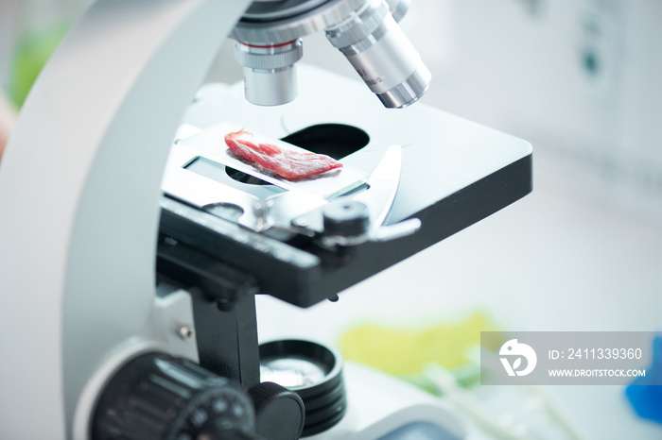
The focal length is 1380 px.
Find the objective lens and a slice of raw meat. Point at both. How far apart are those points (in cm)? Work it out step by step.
Objective lens: pixel (270, 71), depth ≈ 47.4 cm
Slice of raw meat: pixel (279, 157), depth ≈ 51.1 cm
Gap across the image ≈ 2.8 cm
Depth gap = 51.1 - 47.4 = 3.7 cm
Straight-line distance = √(gap across the image² + depth gap²) = √(2.8² + 3.7²) = 4.6 cm
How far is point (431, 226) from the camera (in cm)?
48.5
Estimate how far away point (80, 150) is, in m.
0.415
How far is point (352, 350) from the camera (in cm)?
73.4
